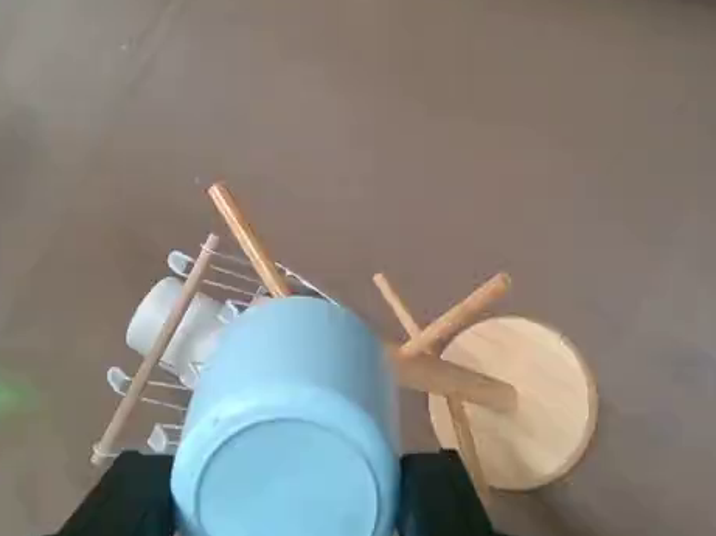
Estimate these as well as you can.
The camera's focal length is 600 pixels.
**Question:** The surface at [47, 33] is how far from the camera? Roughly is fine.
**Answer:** It's 127 centimetres away.

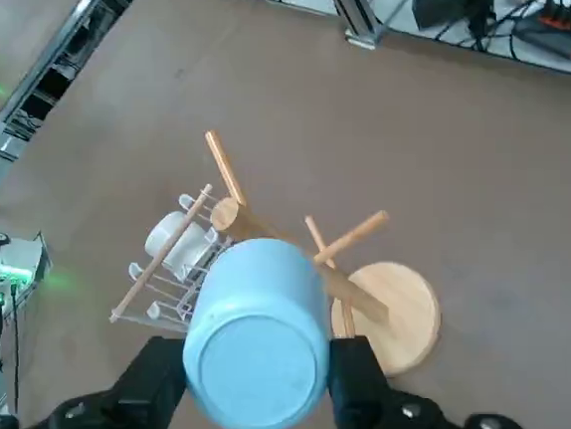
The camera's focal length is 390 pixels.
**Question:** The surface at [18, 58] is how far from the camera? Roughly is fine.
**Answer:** It's 232 centimetres away.

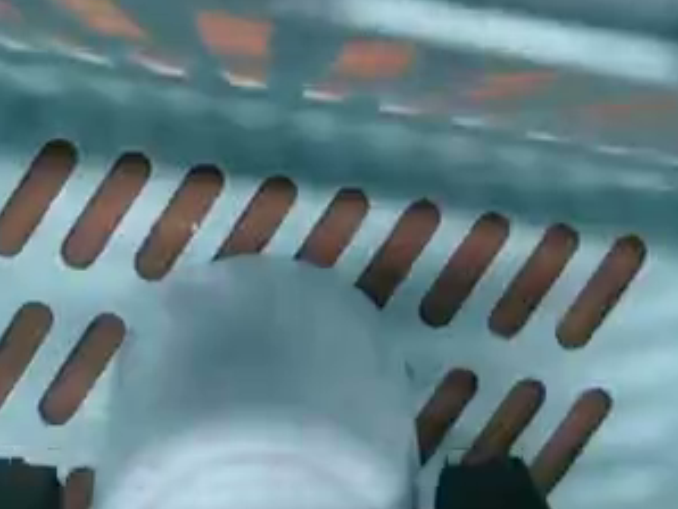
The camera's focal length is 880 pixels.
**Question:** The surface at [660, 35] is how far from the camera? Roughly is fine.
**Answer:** It's 8 centimetres away.

